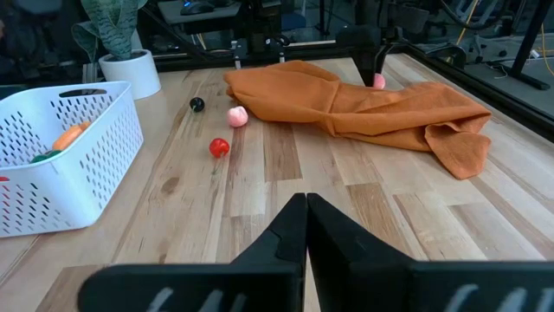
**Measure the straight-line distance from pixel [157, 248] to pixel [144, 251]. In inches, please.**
About 0.5 inches, straight-line.

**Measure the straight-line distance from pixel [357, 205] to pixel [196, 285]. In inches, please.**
About 10.5 inches, straight-line.

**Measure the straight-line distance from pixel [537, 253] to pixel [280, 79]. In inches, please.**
About 15.7 inches, straight-line.

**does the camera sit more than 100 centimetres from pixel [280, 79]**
no

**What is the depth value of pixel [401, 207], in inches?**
The camera is 11.0 inches from pixel [401, 207].

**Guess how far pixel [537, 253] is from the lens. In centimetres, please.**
The depth is 23.3 centimetres.

